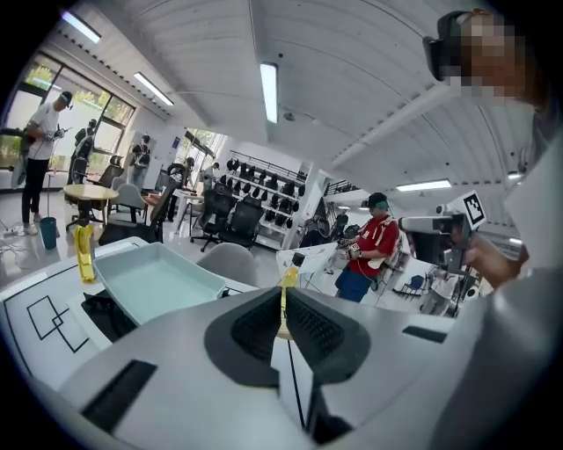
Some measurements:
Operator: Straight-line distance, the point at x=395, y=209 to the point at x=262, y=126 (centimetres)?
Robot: around 495.4 centimetres
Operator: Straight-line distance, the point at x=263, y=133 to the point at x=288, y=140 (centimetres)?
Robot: around 67.6 centimetres
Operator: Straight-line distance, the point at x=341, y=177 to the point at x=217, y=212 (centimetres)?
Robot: around 341.3 centimetres
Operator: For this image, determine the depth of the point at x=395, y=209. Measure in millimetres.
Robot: around 3865 millimetres
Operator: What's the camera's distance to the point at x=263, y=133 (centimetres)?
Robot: around 307.4 centimetres
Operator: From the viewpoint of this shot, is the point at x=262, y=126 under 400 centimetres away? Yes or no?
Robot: yes
